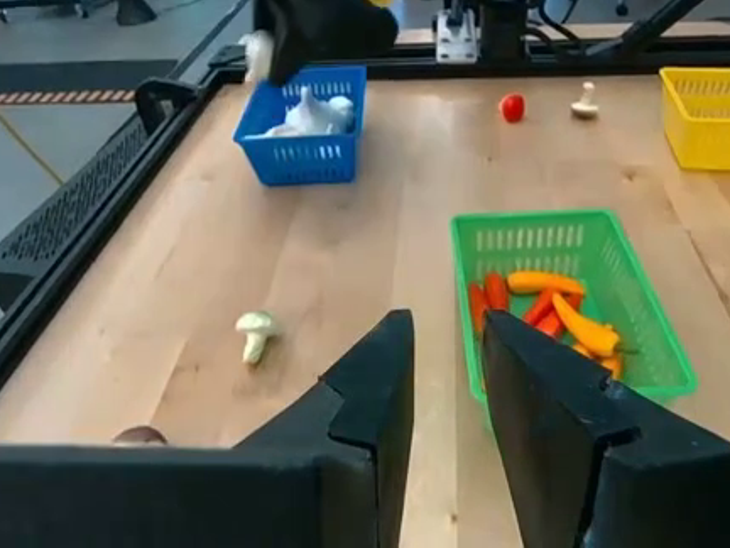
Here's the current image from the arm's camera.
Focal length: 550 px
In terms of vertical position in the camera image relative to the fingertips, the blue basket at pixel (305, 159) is further up.
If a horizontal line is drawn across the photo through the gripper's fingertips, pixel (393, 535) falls below it.
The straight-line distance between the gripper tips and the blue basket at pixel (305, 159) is 415 millimeters.
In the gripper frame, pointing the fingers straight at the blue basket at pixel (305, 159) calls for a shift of 97 millimeters to the left and 39 millimeters down.
